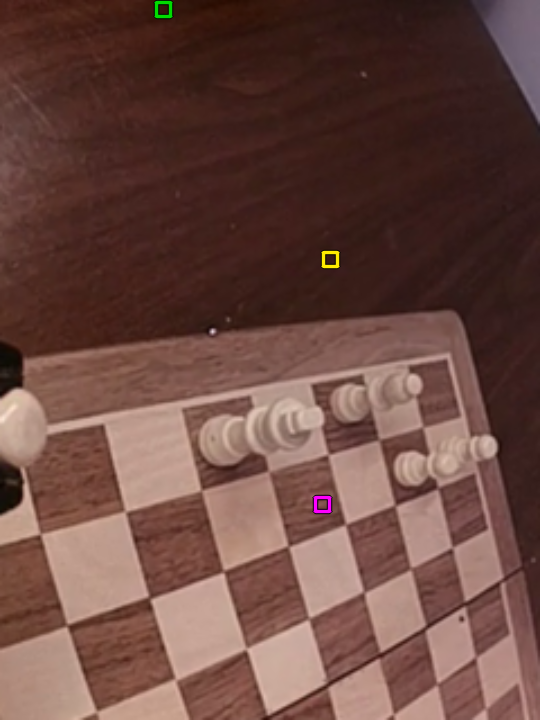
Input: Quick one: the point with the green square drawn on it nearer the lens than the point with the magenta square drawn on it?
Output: No.
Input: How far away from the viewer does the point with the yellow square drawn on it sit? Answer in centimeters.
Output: 33.5
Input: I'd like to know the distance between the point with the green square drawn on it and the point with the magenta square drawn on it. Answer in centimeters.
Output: 24.7
